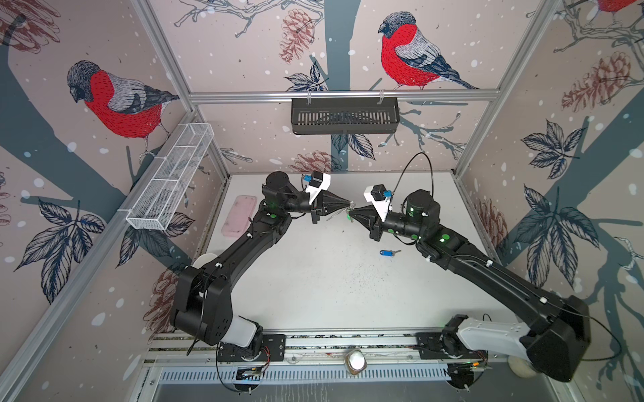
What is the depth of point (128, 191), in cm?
69.5
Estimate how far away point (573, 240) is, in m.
0.663
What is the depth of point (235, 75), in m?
0.925
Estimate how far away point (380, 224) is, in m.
0.610
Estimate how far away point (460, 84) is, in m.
0.951
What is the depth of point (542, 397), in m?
0.675
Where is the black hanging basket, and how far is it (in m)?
(346, 116), 1.088 m
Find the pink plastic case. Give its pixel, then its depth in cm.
(238, 218), 107.0 cm
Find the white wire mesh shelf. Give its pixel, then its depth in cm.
(172, 178), 80.4 cm
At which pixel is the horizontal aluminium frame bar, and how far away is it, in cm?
(471, 93), 95.4 cm
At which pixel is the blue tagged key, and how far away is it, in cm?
(390, 253), 95.0 cm
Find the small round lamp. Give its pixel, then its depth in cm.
(356, 361), 62.9 cm
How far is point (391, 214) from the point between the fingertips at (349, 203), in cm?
11.8
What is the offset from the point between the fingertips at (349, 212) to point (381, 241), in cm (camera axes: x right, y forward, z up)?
8.2, -4.1, -7.4
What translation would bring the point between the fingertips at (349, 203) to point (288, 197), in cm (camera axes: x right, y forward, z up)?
-16.0, -3.9, 1.7
